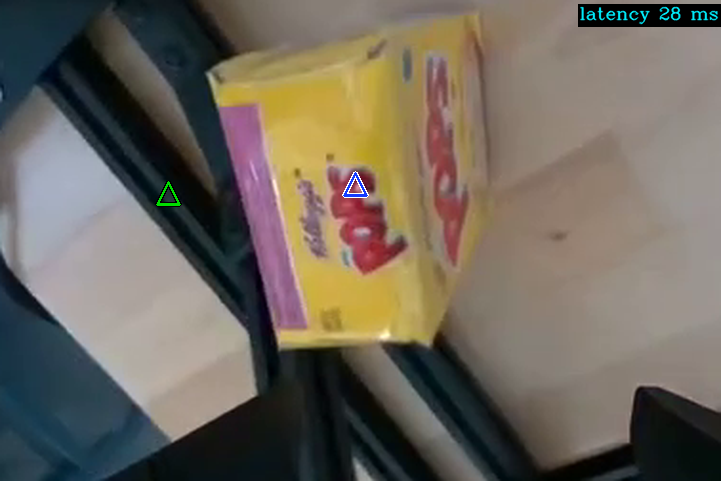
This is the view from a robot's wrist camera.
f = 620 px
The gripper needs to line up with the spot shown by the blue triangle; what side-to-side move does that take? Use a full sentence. The lateral move that lines the hand up with the spot shown by the blue triangle is 2.1 centimetres left.
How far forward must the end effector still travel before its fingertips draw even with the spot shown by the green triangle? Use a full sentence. The along-axis distance from the fingertips to the spot shown by the green triangle works out to 17.3 centimetres.
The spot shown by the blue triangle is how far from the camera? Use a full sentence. The spot shown by the blue triangle lies at roughly 13.0 centimetres from the camera.
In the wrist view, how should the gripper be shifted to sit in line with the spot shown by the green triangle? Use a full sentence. Aligning the claw with the spot shown by the green triangle in the tool frame takes 11.6 centimetres left and 0.9 centimetres up.
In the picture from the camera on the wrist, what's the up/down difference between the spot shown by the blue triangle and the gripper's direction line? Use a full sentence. Measured in the wrist cam image, the spot shown by the blue triangle's vertical distance from the end effector's aim line is 3.5 centimetres up.
